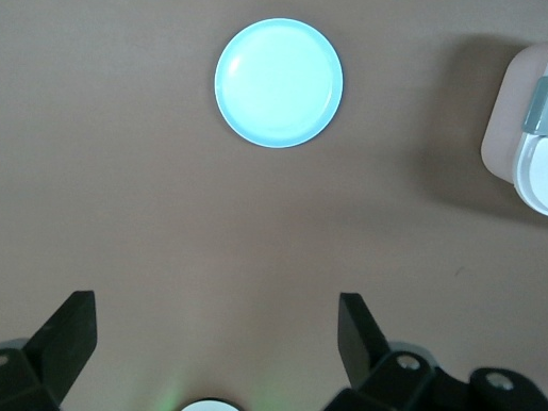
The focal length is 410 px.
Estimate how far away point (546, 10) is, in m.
0.58
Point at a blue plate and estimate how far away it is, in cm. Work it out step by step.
Pixel: (278, 70)
Opposite edges: (278, 18), (278, 147)
Apparent size = 147 - 18 = 129 px
Physical size: about 18.6 cm
Distance from the camera = focal length * physical size / apparent size = 410 * 18.6 / 129 = 59.1 cm
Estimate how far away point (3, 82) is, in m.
0.64
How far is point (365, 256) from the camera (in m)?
0.66
